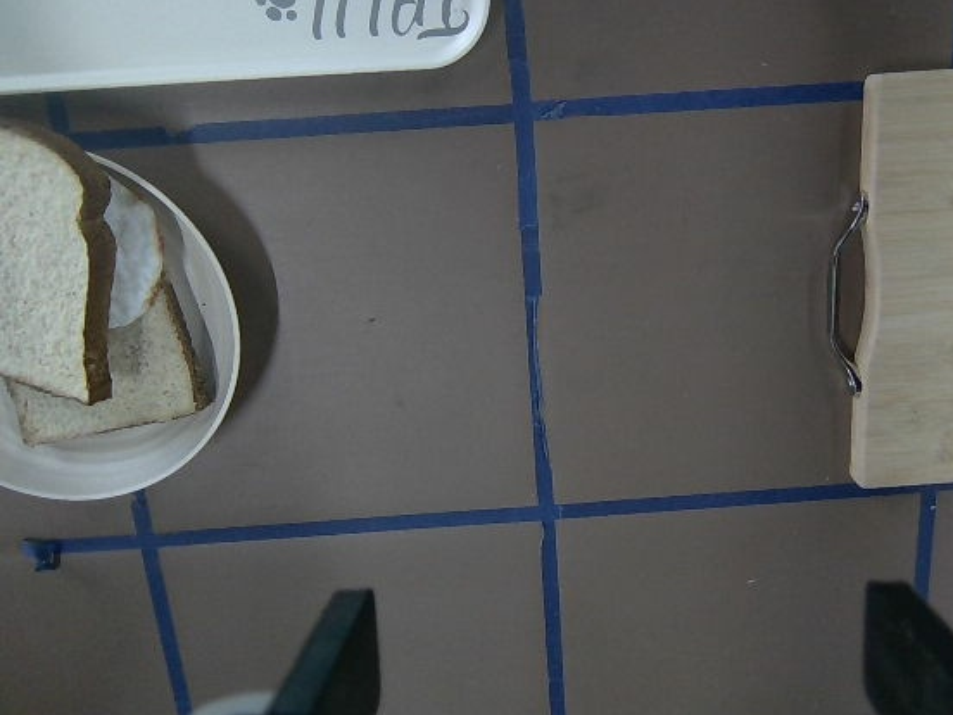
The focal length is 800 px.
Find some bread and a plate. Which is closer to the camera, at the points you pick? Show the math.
Bread: pixel (56, 192), depth ~ 38.0 cm
Plate: pixel (106, 465), depth ~ 46.0 cm
Comparison: 38.0 < 46.0
Closer: bread
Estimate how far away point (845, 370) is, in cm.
46.8
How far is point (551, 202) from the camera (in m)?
0.442
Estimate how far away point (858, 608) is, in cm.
51.7
